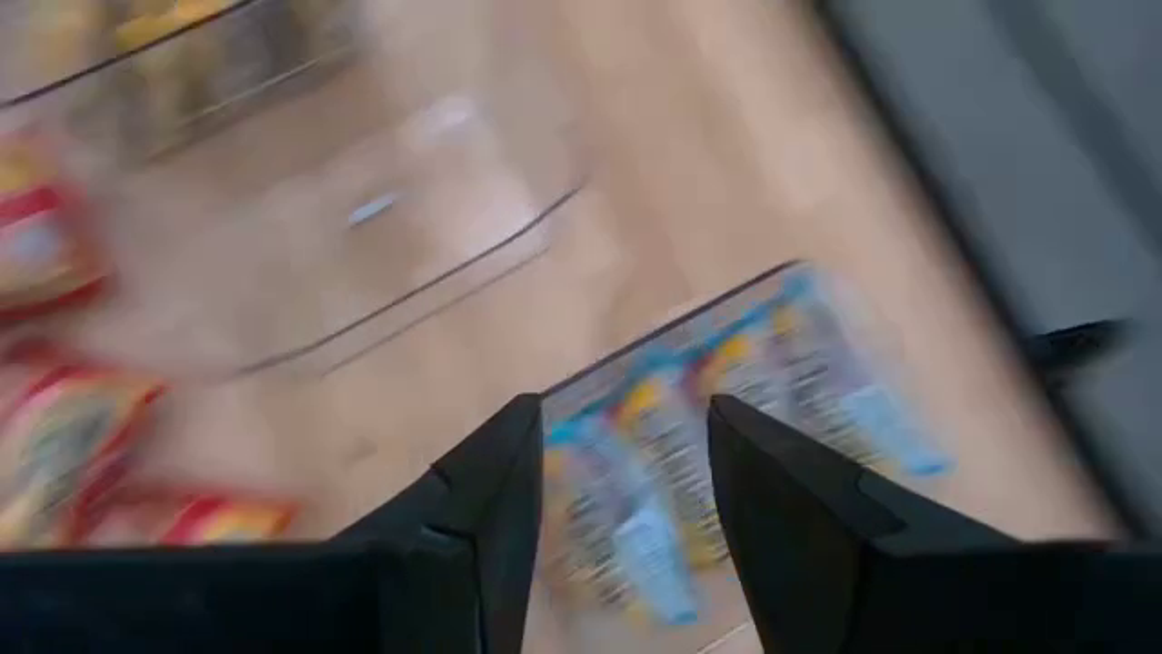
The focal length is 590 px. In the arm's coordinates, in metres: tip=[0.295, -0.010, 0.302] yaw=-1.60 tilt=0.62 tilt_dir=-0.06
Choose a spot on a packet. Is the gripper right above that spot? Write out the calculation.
Packet: at (594, 480)
Where the gripper would land: (583, 471)
Offset right in the picture ≈ 0.008 m
Offset up in the picture ≈ -0.007 m
Picture right, in the arm's axes = (cos(yaw), sin(yaw)) = (cos(-1.60), sin(-1.60)) = (-0.029, -1.000)
Picture up, in the arm's axes = (-sin(yaw), cos(yaw)) = (1.000, -0.029)
Move = offset right * picture right + offset up * picture up = 0.008 * (-0.029, -1.000) + (-0.007) * (1.000, -0.029) = (-0.007, -0.008) m
Goal = tip + move = (0.295, -0.010) + (-0.007, -0.008) = (0.288, -0.018) m
Distance to move = sqrt((-0.007)^2 + (-0.008)^2) = 0.011 m
Lined up (within 0.02 m)? 0.011 < 0.02, so yes
